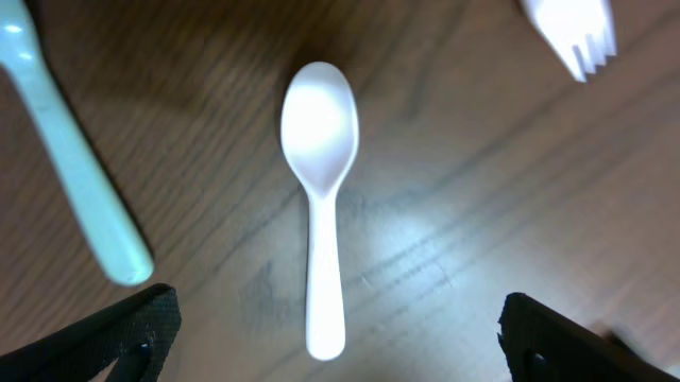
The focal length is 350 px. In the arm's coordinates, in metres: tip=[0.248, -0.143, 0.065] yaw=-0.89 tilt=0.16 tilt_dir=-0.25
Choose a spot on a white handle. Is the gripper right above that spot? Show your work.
White handle: pixel (324, 311)
Where the gripper would land: (317, 212)
Offset right in the picture ≈ 0.002 m
Offset up in the picture ≈ -0.057 m
Picture right, in the arm's axes = (cos(yaw), sin(yaw)) = (cos(-0.89), sin(-0.89)) = (0.629, -0.777)
Picture up, in the arm's axes = (-sin(yaw), cos(yaw)) = (0.777, 0.629)
Move = offset right · picture right + offset up · picture up = 0.002 · (0.629, -0.777) + (-0.057) · (0.777, 0.629) = (-0.043, -0.037) m
Goal = tip + move = (0.248, -0.143) + (-0.043, -0.037) = (0.205, -0.180) m
Length of the move = √((-0.043)² + (-0.037)²) = 0.057 m
Lined up (within 0.02 m)? 0.057 ≥ 0.02, so no
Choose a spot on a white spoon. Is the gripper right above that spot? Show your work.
White spoon: pixel (320, 121)
Where the gripper would land: (317, 212)
Offset right in the picture ≈ 0.000 m
Offset up in the picture ≈ 0.043 m
Picture right, in the arm's axes = (cos(yaw), sin(yaw)) = (cos(-0.89), sin(-0.89)) = (0.629, -0.777)
Picture up, in the arm's axes = (-sin(yaw), cos(yaw)) = (0.777, 0.629)
Move = offset right · picture right + offset up · picture up = 0.000 · (0.629, -0.777) + 0.043 · (0.777, 0.629) = (0.033, 0.027) m
Goal = tip + move = (0.248, -0.143) + (0.033, 0.027) = (0.281, -0.116) m
Length of the move = √(0.033² + 0.027²) = 0.043 m
Lined up (within 0.02 m)? 0.043 ≥ 0.02, so no
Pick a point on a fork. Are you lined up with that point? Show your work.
Fork: pixel (572, 21)
Where the gripper would land: (317, 212)
Offset right in the picture ≈ 0.106 m
Offset up in the picture ≈ 0.084 m
Picture right, in the arm's axes = (cos(yaw), sin(yaw)) = (cos(-0.89), sin(-0.89)) = (0.629, -0.777)
Picture up, in the arm's axes = (-sin(yaw), cos(yaw)) = (0.777, 0.629)
Move = offset right · picture right + offset up · picture up = 0.106 · (0.629, -0.777) + 0.084 · (0.777, 0.629) = (0.132, -0.030) m
Goal = tip + move = (0.248, -0.143) + (0.132, -0.030) = (0.380, -0.173) m
Length of the move = √(0.132² + (-0.030)²) = 0.135 m
Lined up (within 0.02 m)? 0.135 ≥ 0.02, so no
